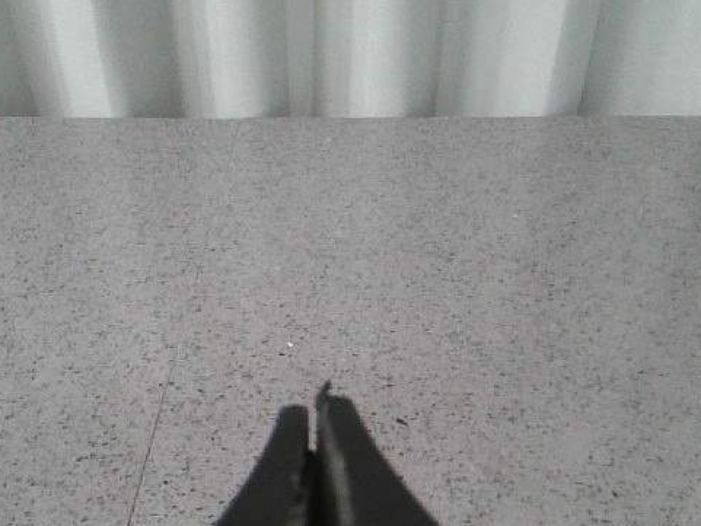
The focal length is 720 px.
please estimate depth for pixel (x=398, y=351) roughly 40.4 centimetres
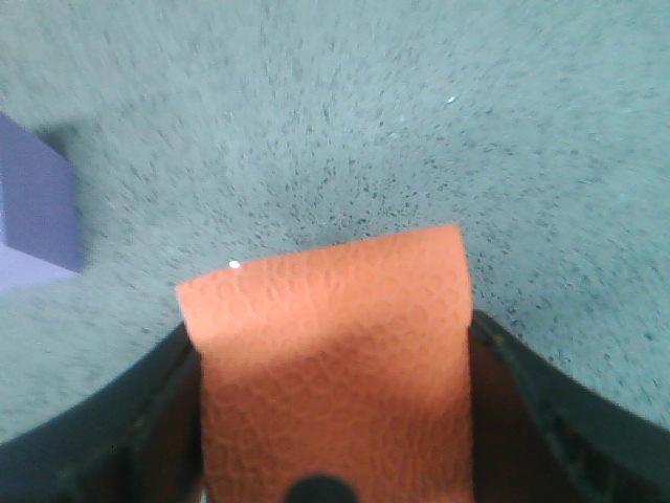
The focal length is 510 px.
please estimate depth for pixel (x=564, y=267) roughly 24.1 centimetres
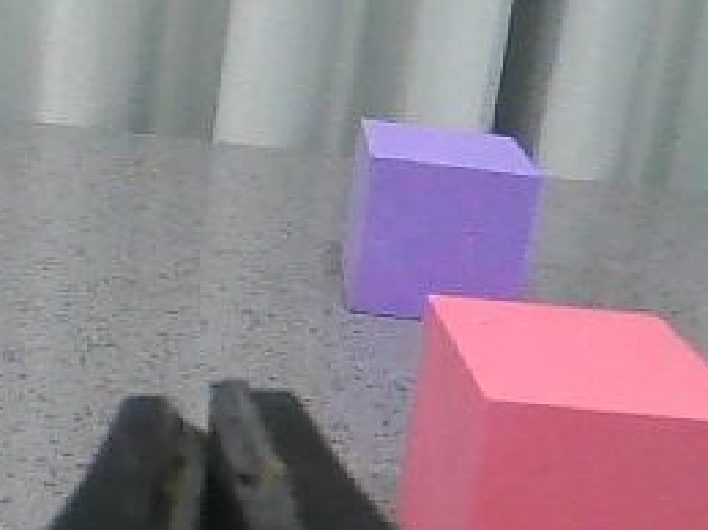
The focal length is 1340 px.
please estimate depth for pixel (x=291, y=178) roughly 66.4 centimetres
